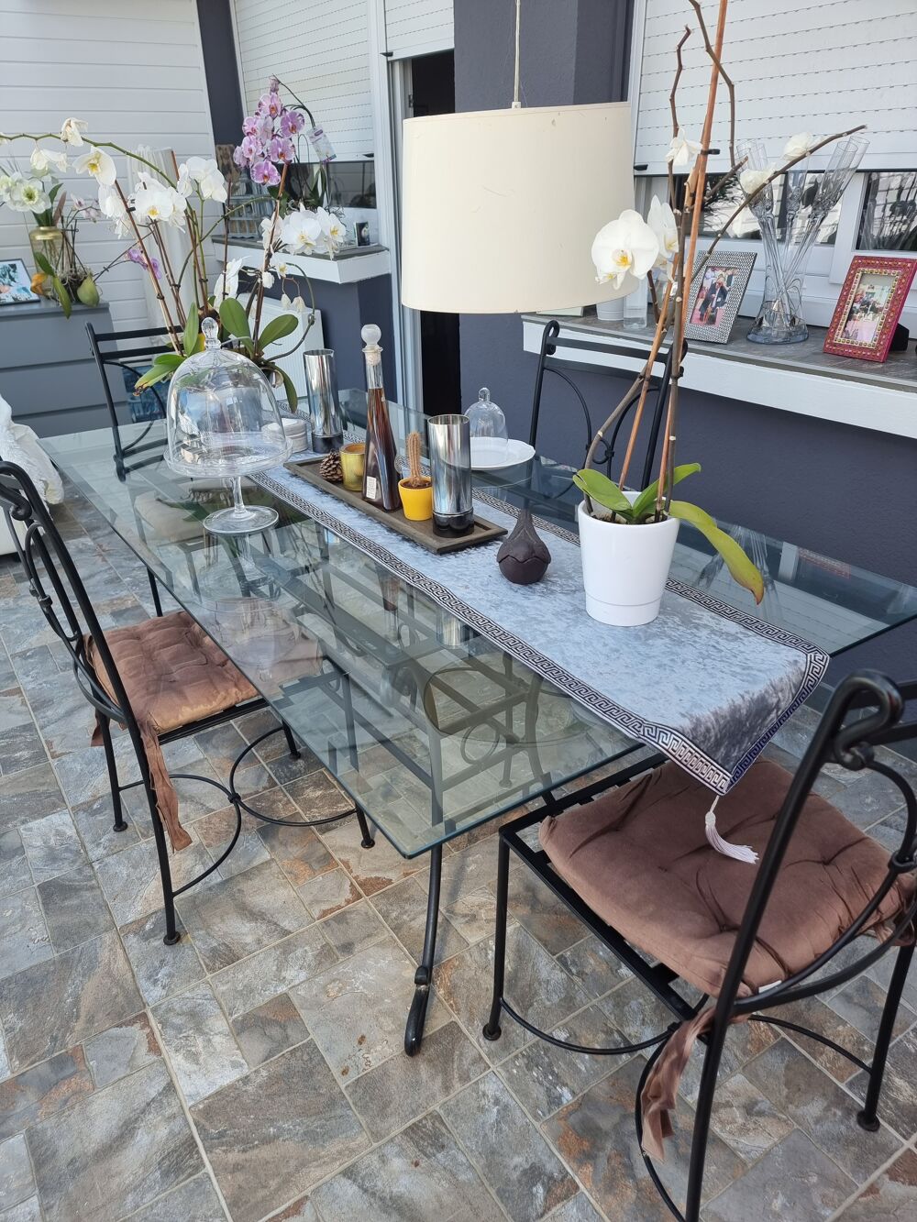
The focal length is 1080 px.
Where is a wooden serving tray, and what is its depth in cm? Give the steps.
Position in the image: (396, 514)
Edge pixels: (284, 463), (491, 542)
Apparent size = sqrt((491 - 284)^2 + (542 - 463)^2) = 222 px
Actual size: about 36.9 cm
Distance = focal length * actual size / apparent size = 1080 * 36.9 / 222 = 179.5 cm
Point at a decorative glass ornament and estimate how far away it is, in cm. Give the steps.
Position in the image: (226, 428)
Edge pixels: (205, 318), (245, 533)
Apparent size = sqrt((245 - 205)^2 + (533 - 318)^2) = 219 px
Actual size: about 39.1 cm
Distance = focal length * actual size / apparent size = 1080 * 39.1 / 219 = 192.8 cm
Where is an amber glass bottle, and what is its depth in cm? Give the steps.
Position in the image: (377, 432)
Edge pixels: (370, 324), (384, 507)
Apparent size = sqrt((384 - 370)^2 + (507 - 324)^2) = 184 px
Actual size: about 31.3 cm
Distance = focal length * actual size / apparent size = 1080 * 31.3 / 184 = 183.7 cm
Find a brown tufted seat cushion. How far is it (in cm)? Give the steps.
Position in the image: (171, 689)
Edge pixels: (165, 616), (180, 848)
Apparent size = sqrt((180 - 165)^2 + (848 - 616)^2) = 232 px
Actual size: about 39.5 cm
Distance = focal length * actual size / apparent size = 1080 * 39.5 / 232 = 183.9 cm
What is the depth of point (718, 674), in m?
1.420
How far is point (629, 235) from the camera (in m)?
1.253
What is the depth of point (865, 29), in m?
1.994
